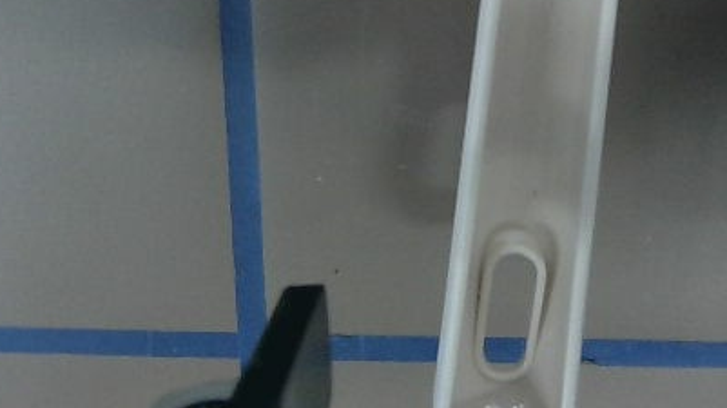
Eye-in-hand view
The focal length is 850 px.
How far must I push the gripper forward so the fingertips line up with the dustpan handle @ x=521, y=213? about 4.0 cm
